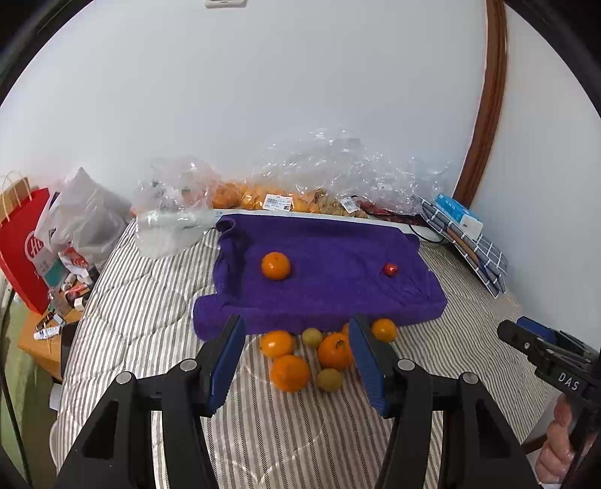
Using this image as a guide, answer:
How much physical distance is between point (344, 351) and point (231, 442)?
15.0cm

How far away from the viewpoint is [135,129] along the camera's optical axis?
374 millimetres

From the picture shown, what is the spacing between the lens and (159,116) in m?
0.374

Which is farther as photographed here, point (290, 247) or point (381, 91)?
point (381, 91)

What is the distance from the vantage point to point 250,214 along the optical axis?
15.53 inches

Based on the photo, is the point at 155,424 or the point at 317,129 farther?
the point at 317,129

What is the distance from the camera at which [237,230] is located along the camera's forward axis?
0.345 metres

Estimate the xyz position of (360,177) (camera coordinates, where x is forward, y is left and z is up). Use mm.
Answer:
(504, -149, 196)

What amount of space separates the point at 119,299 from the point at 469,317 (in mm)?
576

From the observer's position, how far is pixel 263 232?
0.399 meters

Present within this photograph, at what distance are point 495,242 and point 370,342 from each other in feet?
2.471

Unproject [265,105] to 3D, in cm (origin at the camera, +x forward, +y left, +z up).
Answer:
(42.1, 6.9, 33.9)

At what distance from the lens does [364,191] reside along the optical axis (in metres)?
0.490

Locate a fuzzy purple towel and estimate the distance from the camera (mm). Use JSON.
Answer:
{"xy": [331, 248], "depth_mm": 407}

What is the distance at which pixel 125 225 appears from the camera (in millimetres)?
473

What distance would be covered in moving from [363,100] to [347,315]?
49.4cm

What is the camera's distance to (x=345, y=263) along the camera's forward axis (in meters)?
0.382

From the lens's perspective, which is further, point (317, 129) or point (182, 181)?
point (317, 129)
